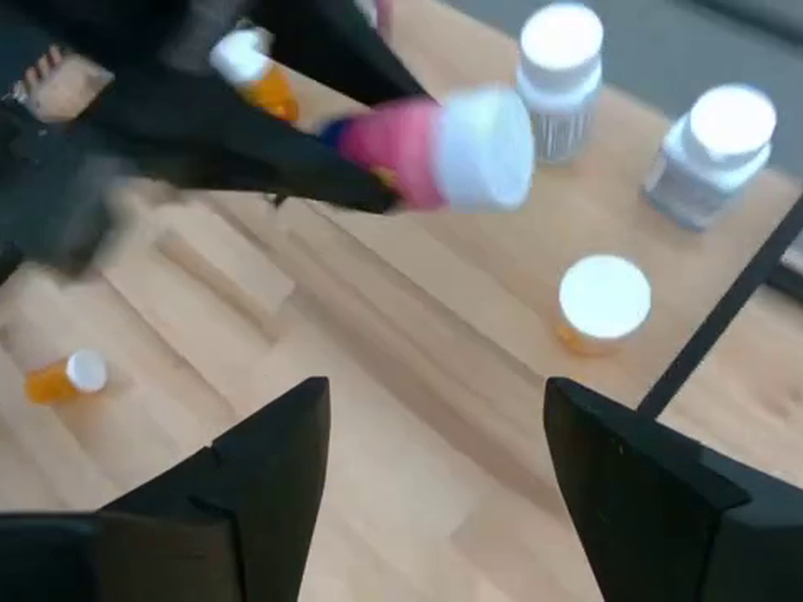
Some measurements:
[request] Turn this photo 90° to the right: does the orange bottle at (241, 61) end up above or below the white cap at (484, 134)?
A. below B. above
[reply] B. above
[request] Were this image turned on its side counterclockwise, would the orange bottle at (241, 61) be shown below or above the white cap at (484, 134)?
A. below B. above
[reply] A. below
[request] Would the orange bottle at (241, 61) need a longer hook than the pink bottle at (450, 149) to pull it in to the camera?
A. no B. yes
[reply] B. yes
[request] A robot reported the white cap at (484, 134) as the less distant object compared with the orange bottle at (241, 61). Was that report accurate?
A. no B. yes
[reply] B. yes
